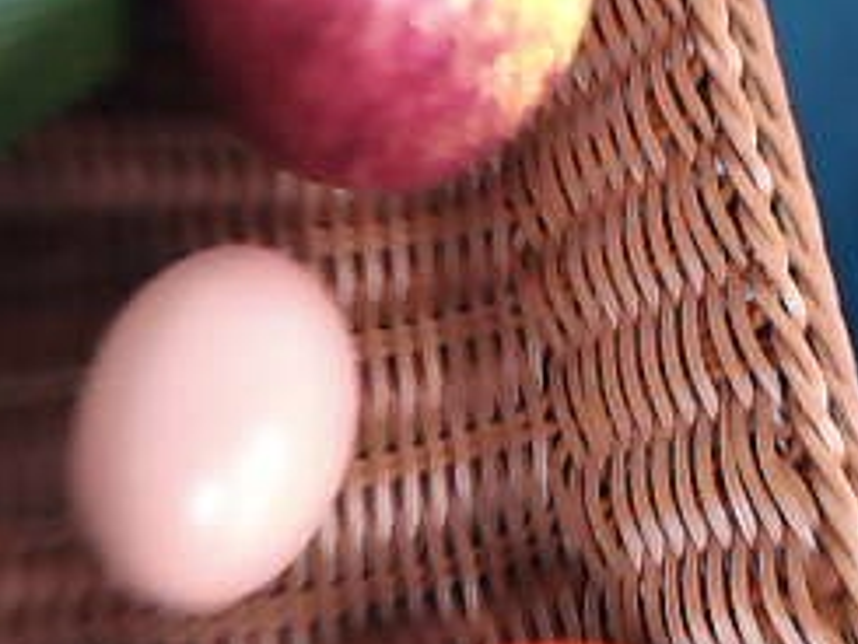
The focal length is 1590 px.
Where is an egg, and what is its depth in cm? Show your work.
Location: (218, 425)
Endpoints: (157, 602), (274, 250)
Size in the image = √((274 − 157)² + (602 − 250)²) = 371 px
True size ≈ 5.9 cm
Depth = focal length × true size ÷ size in the image = 1590 × 5.9 ÷ 371 = 25.3 cm
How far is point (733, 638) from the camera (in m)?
0.269
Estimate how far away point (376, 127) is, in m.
0.256
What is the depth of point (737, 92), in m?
0.268
